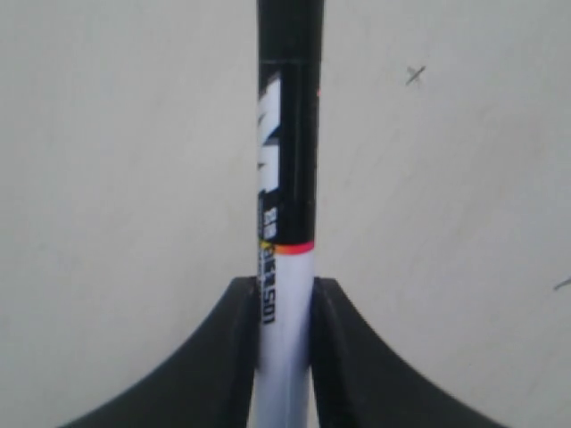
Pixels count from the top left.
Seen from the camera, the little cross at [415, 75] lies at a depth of one hundred seventy-eight millimetres.
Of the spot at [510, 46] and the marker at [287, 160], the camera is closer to the marker at [287, 160].
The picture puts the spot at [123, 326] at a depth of three hundred millimetres.
